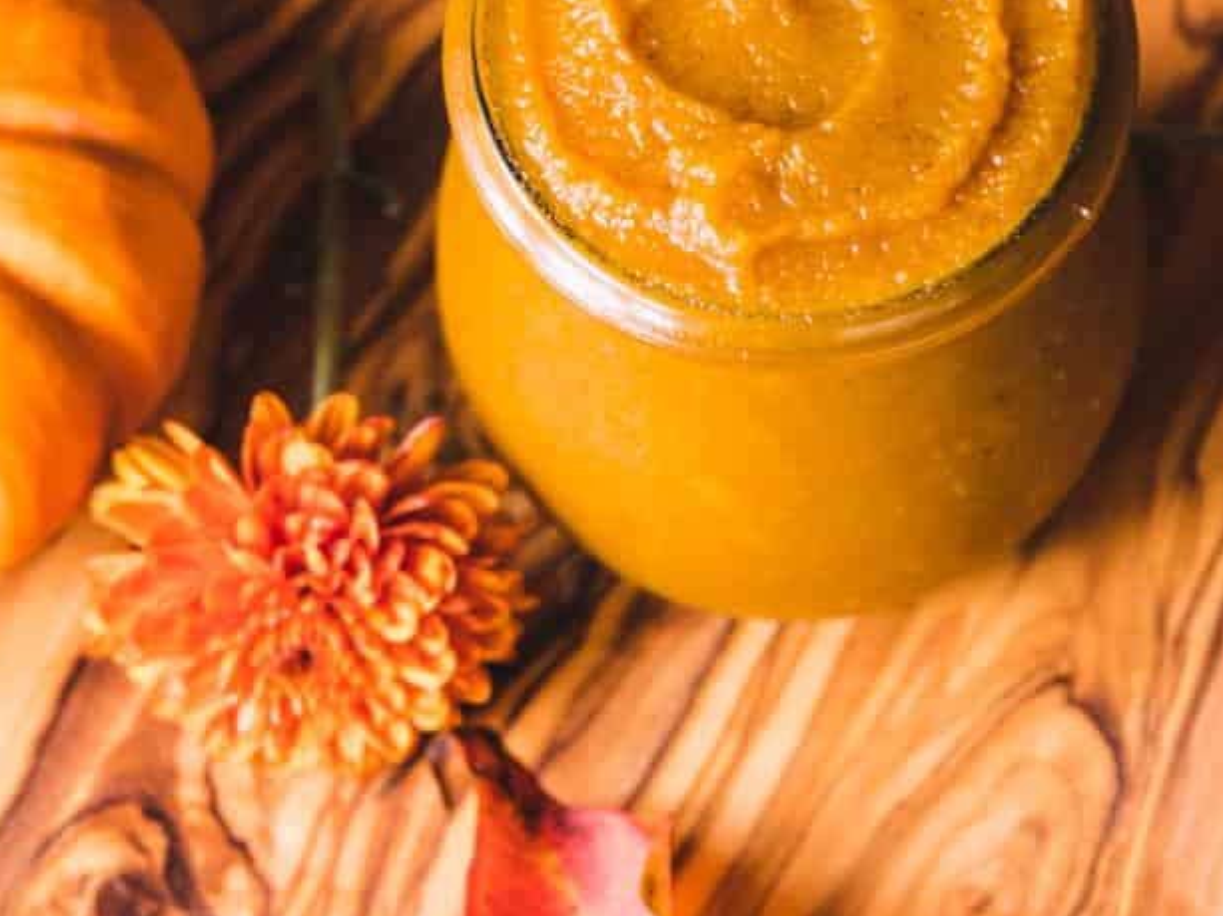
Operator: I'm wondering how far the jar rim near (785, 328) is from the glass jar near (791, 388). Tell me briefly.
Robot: Straight line: 0.016 meters.
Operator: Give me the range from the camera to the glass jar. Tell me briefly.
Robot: It's 0.495 meters away.
